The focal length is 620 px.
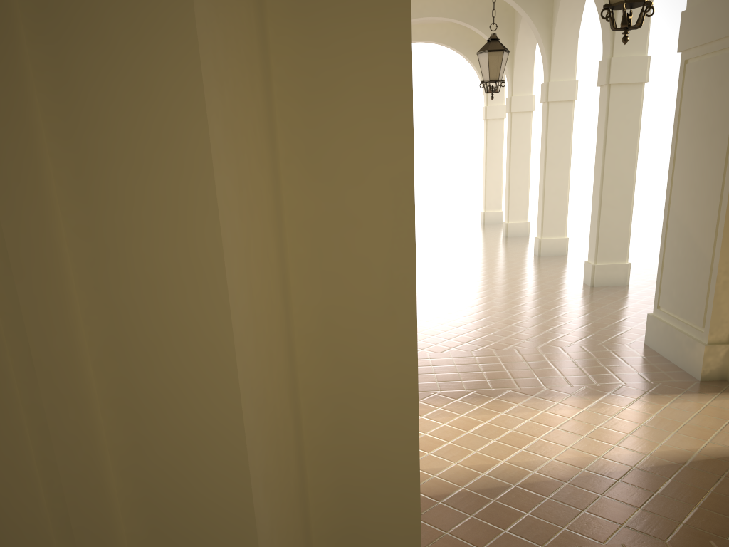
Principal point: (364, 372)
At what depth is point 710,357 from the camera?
23.0ft

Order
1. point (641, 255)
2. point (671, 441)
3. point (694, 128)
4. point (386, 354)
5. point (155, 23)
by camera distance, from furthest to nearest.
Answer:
point (641, 255) > point (694, 128) > point (671, 441) > point (386, 354) > point (155, 23)

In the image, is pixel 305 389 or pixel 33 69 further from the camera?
pixel 305 389

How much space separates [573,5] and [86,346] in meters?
15.4

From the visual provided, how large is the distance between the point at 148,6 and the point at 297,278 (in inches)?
47.3

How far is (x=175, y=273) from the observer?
1.23 metres

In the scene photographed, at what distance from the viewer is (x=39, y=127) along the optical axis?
44.3 inches

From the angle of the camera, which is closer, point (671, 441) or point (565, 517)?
point (565, 517)

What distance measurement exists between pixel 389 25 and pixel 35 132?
1272 mm

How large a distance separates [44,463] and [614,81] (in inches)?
475

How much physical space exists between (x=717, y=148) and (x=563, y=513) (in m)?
4.56

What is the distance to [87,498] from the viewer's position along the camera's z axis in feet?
4.09

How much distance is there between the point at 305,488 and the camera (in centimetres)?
242

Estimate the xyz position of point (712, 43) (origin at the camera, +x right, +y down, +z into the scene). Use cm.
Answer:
(371, -351, 664)

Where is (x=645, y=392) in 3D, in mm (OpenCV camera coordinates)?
(3097, 210, 6875)

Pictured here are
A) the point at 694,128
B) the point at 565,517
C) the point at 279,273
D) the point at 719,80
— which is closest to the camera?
the point at 279,273

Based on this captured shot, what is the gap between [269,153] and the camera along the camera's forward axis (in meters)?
1.86

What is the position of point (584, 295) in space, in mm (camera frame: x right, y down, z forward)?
(4028, -1421, 11398)

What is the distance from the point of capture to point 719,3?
21.1ft

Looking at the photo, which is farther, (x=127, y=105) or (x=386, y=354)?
(x=386, y=354)

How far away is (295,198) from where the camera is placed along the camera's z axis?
214 cm

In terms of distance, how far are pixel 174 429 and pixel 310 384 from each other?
3.45 feet

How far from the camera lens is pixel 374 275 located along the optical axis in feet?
7.32
